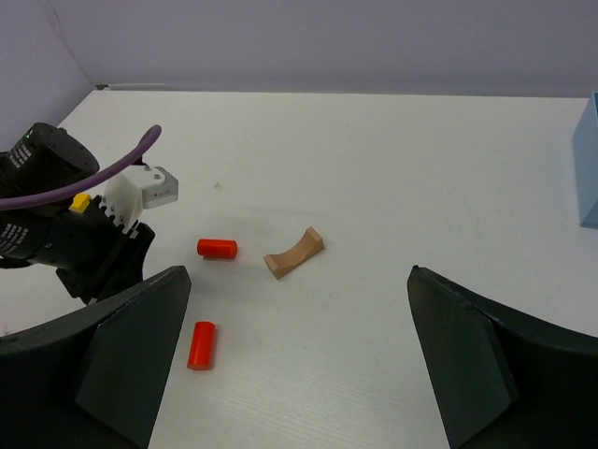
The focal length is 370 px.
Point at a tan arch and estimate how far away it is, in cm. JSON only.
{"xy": [295, 253], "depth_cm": 47.6}
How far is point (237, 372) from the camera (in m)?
0.403
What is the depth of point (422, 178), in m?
0.521
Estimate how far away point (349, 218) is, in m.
0.503
